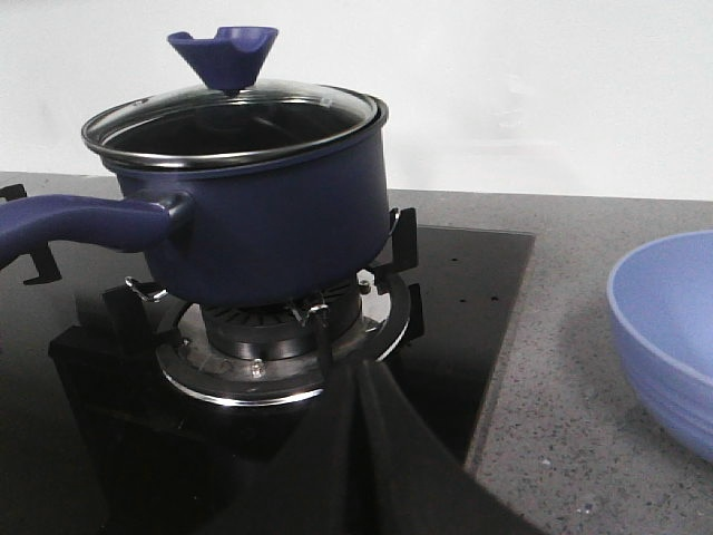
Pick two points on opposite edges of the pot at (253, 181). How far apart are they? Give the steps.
Real span ≈ 13.9 cm
Edge pixels: (194, 39), (194, 301)
Span in pixels = 301 − 39 = 262 px
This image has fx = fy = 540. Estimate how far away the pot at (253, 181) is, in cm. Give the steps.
Depth = focal length × real span / span in pixels = 540 × 13.9 / 262 = 28.6 cm
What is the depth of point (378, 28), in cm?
55.3
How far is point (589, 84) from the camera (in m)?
0.506
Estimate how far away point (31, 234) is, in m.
0.204
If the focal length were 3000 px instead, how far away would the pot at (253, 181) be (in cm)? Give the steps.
Depth = focal length × real span / span in pixels = 3000 × 13.9 / 262 = 159.2 cm
